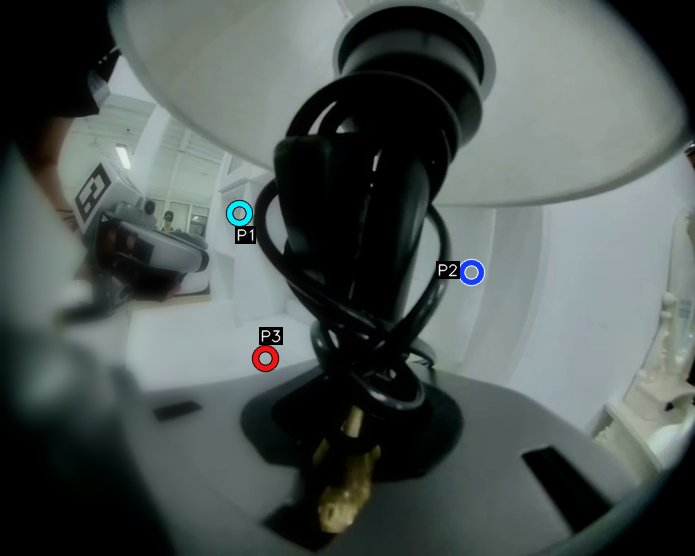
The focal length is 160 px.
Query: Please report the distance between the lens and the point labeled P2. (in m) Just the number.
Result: 0.359
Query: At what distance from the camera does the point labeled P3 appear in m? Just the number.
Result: 0.383
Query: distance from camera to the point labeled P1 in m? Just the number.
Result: 0.650
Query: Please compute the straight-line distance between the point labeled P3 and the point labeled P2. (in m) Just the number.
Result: 0.582
